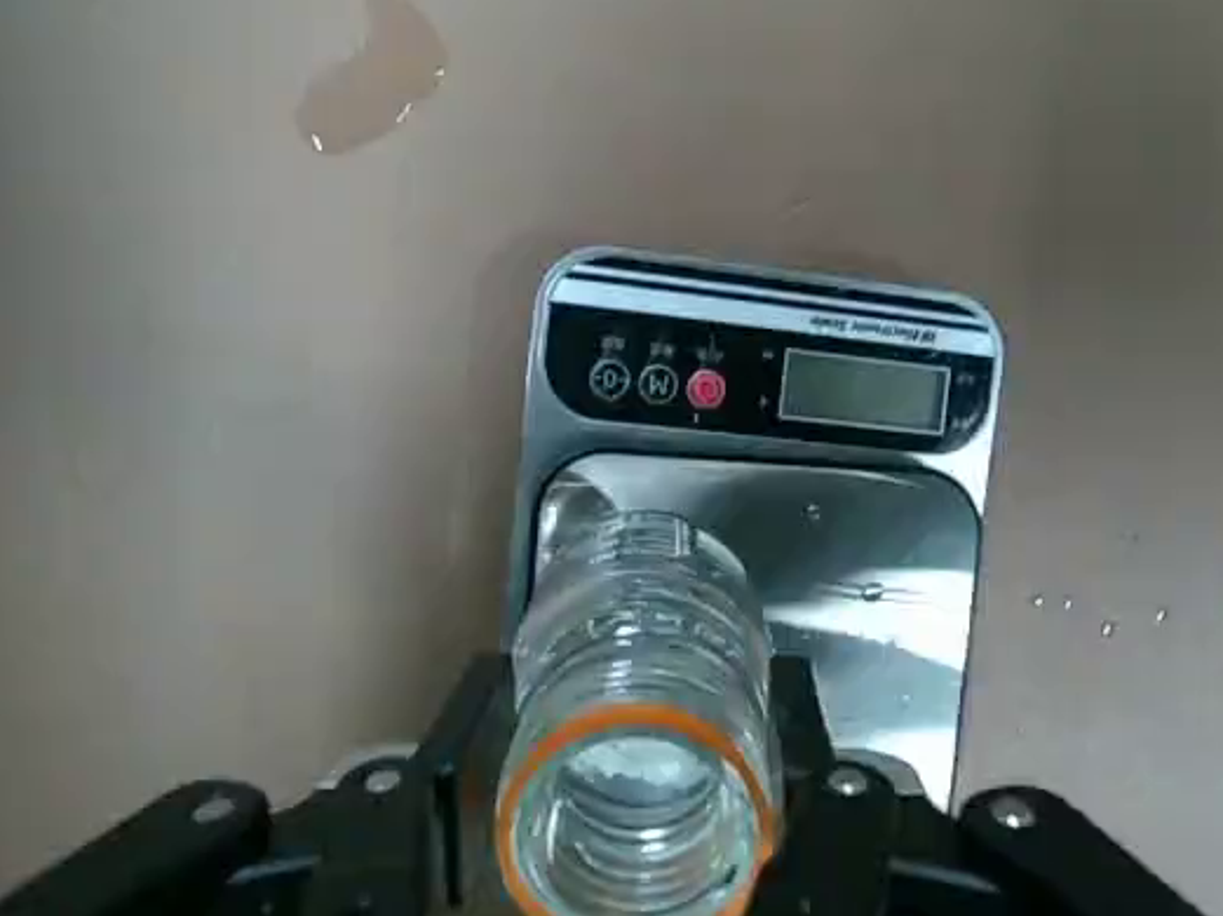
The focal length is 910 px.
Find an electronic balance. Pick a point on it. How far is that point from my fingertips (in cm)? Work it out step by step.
Where the fingertips would meet: at (643, 703), depth: about 15.6 cm
Electronic balance: at (799, 412), depth: about 27.8 cm
Ahead = object depth - fingertip depth = 27.8 - 15.6 = 12.2 cm
Right of the fingertips: about 4.1 cm
Down from the fingertips: about -4.9 cm
Distance = sqrt(ahead^2 + right^2 + down^2) = sqrt(12.2^2 + 4.1^2 + (-4.9)^2) = 13.8 cm
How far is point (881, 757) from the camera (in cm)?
26.7
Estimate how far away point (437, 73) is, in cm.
27.1
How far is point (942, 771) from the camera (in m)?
0.282
